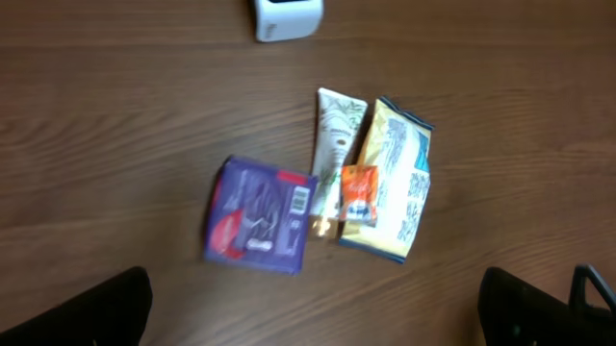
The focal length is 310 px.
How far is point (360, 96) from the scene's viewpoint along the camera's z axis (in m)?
0.491

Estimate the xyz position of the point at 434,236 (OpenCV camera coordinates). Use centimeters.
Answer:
(20.9, 10.5, 51.9)

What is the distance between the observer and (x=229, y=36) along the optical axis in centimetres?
43.7

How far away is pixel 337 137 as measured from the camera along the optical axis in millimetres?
428

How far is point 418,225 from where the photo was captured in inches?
19.18

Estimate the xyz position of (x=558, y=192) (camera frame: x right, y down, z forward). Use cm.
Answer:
(49.0, 3.7, 60.7)

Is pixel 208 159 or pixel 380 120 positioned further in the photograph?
pixel 380 120

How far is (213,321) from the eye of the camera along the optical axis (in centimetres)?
41.2

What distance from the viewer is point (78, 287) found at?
36.9 centimetres

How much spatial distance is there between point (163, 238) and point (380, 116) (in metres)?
0.337

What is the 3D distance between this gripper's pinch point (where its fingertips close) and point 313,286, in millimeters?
382

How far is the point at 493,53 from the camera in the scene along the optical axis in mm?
575

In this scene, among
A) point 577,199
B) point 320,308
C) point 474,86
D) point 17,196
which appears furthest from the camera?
point 577,199

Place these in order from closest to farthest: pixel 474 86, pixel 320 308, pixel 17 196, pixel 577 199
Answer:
pixel 17 196
pixel 320 308
pixel 474 86
pixel 577 199

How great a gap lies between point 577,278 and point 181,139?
52.3 centimetres

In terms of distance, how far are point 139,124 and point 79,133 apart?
0.220 feet

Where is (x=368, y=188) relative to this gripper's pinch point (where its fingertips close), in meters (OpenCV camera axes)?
(0.078, -0.014, 0.316)

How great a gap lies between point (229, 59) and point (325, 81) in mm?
143

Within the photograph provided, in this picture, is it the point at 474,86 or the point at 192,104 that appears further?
the point at 474,86

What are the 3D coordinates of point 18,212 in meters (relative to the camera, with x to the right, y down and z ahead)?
(-0.334, 0.045, 0.356)

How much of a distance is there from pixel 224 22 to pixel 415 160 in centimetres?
33.9

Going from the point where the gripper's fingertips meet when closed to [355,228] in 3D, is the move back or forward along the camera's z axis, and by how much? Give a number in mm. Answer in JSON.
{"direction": "forward", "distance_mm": 337}

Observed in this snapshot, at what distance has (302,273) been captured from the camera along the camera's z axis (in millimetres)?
451

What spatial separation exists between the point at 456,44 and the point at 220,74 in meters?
0.413

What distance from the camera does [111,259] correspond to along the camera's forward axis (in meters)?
0.381

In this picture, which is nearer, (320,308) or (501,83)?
(320,308)

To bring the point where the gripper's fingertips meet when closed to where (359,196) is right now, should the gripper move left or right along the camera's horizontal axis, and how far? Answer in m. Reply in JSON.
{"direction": "right", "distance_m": 0.066}
